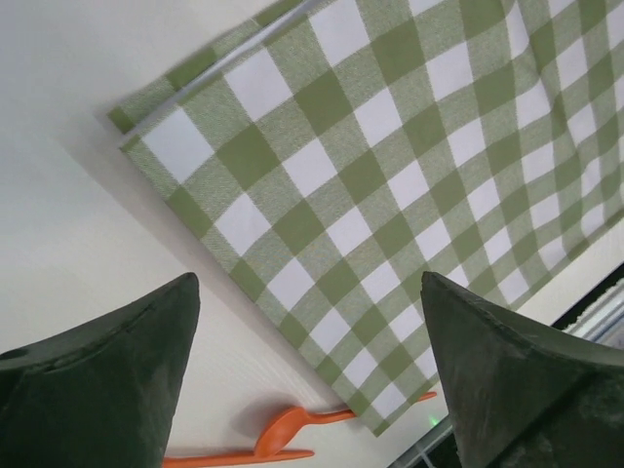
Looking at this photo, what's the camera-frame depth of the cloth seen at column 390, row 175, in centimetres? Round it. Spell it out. twenty-three centimetres
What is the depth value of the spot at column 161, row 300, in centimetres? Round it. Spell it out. eleven centimetres
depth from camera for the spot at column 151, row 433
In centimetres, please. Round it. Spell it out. ten centimetres
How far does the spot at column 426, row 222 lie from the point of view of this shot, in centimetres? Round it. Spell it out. twenty-six centimetres
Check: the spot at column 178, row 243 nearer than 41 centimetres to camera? yep
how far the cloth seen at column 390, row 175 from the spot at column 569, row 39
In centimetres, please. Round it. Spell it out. fifteen centimetres
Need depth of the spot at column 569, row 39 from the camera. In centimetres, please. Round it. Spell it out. twenty-five centimetres
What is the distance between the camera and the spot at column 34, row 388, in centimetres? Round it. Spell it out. six centimetres
